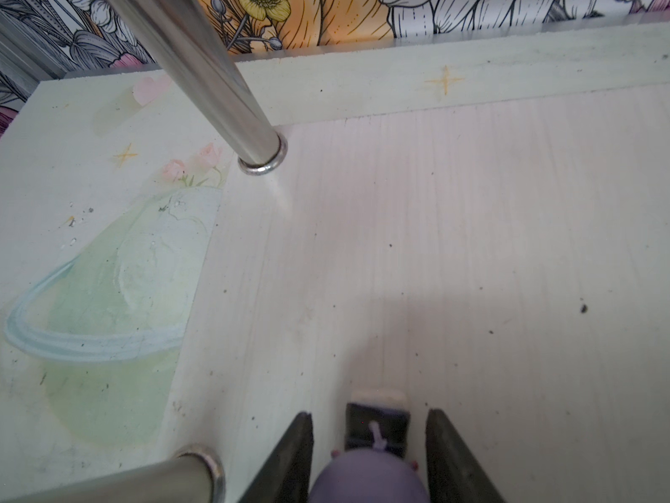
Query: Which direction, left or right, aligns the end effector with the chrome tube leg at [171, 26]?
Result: left
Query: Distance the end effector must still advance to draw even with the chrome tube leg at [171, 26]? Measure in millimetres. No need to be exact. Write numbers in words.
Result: seventy-one millimetres
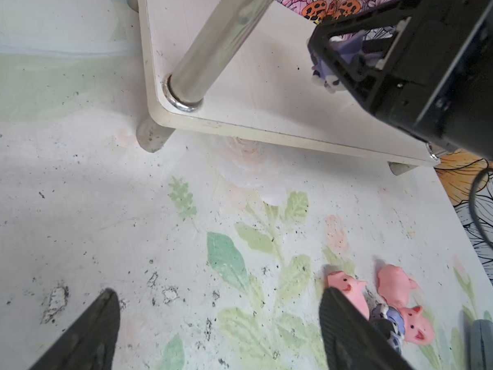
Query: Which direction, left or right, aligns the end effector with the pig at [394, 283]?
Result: right
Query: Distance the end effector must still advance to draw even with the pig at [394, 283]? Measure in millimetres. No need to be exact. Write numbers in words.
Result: one hundred fifty-five millimetres
